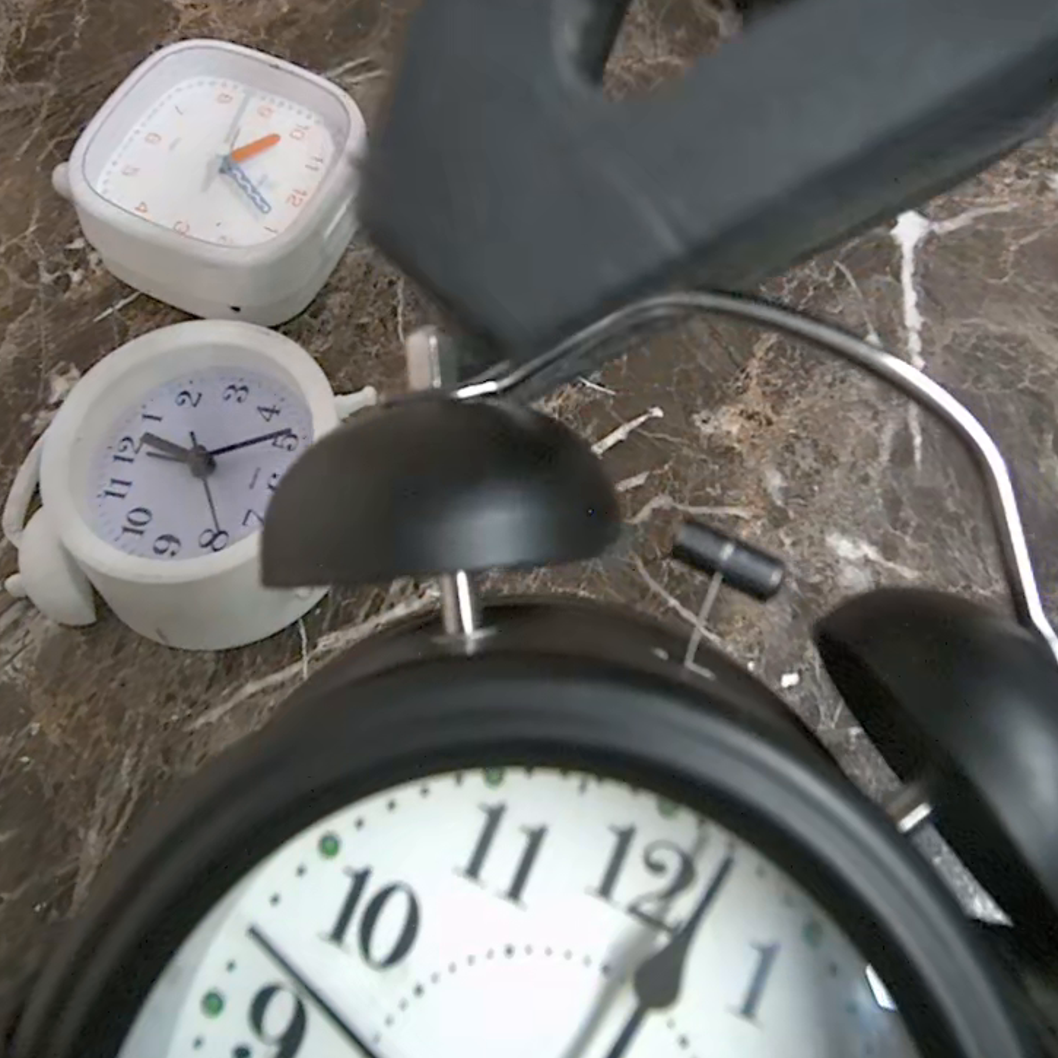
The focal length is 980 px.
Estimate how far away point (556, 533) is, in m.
0.082
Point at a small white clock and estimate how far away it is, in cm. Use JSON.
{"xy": [206, 177], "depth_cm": 34.8}
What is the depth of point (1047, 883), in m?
0.072
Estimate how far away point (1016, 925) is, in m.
0.077
